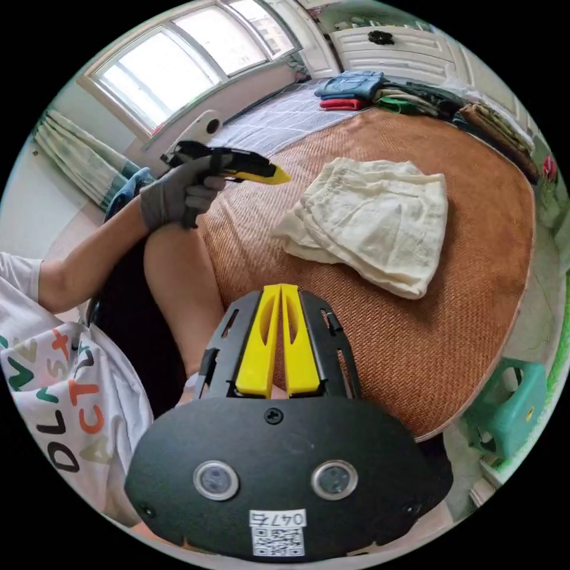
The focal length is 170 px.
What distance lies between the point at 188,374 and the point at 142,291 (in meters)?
0.159

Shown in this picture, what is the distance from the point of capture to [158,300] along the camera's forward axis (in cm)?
21.5

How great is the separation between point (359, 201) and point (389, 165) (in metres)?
0.117

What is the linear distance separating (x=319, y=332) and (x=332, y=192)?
9.82 inches

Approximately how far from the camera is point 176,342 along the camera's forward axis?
0.197 meters

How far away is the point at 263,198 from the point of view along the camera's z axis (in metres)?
0.314

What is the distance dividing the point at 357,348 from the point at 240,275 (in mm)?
193

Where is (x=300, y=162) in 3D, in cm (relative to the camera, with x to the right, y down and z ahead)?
(3.2, -29.7, 32.7)

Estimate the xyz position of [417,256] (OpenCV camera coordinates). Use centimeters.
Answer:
(13.6, -3.3, 13.9)

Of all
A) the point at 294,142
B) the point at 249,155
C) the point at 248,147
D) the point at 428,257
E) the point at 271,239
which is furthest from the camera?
the point at 248,147

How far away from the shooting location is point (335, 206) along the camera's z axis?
0.745 ft

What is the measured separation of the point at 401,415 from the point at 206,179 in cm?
37.0

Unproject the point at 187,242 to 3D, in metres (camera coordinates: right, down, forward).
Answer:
(-0.171, -0.078, 0.250)

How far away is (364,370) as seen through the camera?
14.6 cm

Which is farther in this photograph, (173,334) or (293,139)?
(293,139)

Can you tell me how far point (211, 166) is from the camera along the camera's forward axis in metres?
0.175

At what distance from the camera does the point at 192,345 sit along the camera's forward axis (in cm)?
18.5

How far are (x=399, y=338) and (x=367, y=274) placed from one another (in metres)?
0.078

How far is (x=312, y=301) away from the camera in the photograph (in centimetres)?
10.0

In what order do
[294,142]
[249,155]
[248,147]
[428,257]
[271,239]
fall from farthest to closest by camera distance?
[248,147] > [294,142] > [271,239] > [249,155] > [428,257]

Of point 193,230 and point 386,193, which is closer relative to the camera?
point 386,193

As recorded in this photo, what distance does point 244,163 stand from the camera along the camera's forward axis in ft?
0.594
